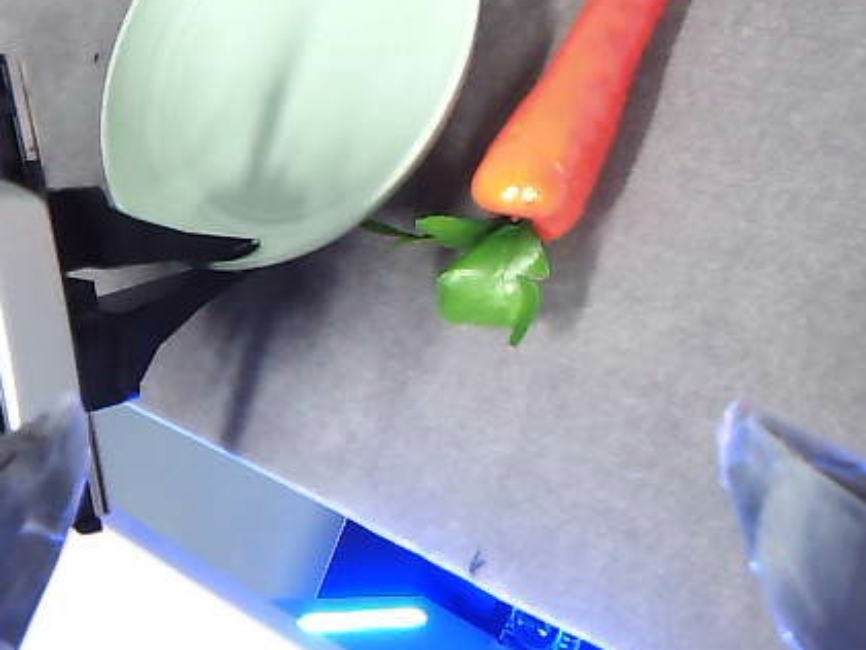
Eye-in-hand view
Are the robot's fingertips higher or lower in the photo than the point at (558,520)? higher
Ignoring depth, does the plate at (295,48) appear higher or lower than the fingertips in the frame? higher
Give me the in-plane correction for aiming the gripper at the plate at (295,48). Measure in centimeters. left: 5.3, up: 0.5
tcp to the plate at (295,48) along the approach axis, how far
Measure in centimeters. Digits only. 31.6
